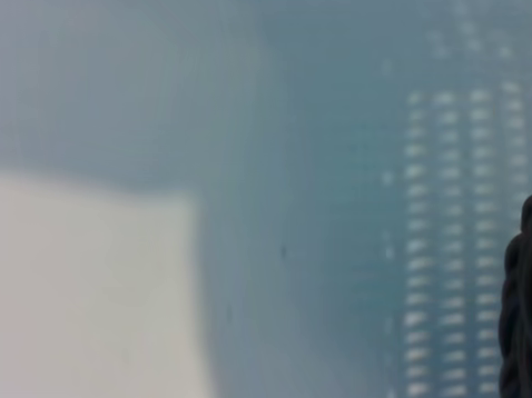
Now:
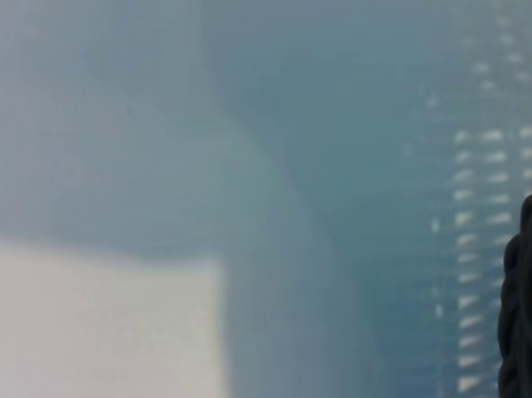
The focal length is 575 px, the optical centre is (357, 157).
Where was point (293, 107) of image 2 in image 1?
out of view
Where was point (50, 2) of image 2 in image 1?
out of view
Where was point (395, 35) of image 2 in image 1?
out of view
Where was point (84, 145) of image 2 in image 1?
out of view
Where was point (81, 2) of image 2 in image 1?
out of view
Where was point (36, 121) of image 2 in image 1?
out of view
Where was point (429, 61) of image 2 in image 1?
out of view
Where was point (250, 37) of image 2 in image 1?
out of view
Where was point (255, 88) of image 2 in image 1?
out of view
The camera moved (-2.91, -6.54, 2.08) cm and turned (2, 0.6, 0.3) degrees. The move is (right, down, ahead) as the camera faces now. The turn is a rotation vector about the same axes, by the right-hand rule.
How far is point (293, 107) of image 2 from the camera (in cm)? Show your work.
Same point in image 1: out of view, so can't triangulate
Depth ≈ 12.9 cm
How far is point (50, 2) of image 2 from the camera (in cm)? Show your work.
Same point in image 1: out of view, so can't triangulate
Depth ≈ 11.4 cm
